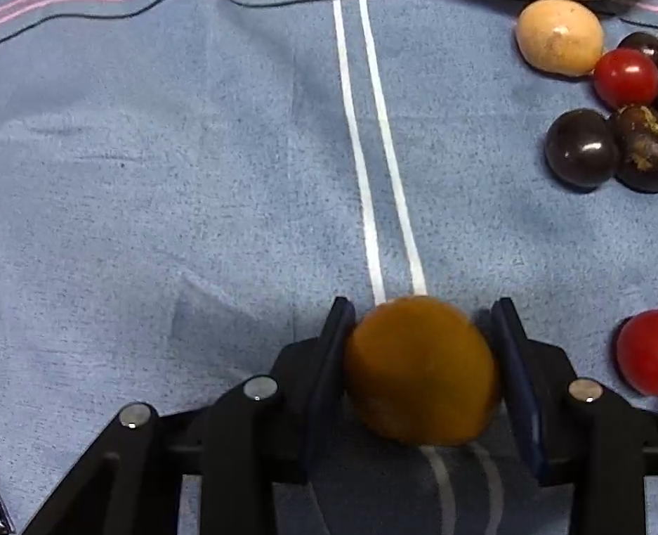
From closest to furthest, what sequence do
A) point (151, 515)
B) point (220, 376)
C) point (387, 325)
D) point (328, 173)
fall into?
1. point (151, 515)
2. point (387, 325)
3. point (220, 376)
4. point (328, 173)

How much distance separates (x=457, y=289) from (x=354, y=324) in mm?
41

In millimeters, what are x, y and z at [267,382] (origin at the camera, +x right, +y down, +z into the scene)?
(-13, 24, 87)

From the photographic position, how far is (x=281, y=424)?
0.080 metres

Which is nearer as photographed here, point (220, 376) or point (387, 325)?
point (387, 325)

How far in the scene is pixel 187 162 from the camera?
16.1cm

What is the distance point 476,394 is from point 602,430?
0.036m

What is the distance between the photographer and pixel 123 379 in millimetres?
131

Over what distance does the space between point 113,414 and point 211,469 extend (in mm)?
82

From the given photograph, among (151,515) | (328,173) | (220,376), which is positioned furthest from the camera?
(328,173)

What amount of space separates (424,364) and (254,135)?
4.39 inches

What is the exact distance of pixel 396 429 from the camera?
0.329ft

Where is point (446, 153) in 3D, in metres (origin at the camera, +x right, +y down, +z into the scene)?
(0.046, -0.045, 0.160)

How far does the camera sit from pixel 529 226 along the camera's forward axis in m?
0.146

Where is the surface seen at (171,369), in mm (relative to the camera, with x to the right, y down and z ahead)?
(-52, 34, 132)

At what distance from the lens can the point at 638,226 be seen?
0.466 ft

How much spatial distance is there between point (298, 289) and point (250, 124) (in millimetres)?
70

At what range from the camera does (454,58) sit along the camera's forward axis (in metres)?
0.179

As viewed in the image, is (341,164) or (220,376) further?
(341,164)

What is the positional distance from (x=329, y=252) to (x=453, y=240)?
4.3 cm

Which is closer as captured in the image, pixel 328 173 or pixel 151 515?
pixel 151 515

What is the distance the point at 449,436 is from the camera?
9.7 cm

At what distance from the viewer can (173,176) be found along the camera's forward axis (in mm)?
159
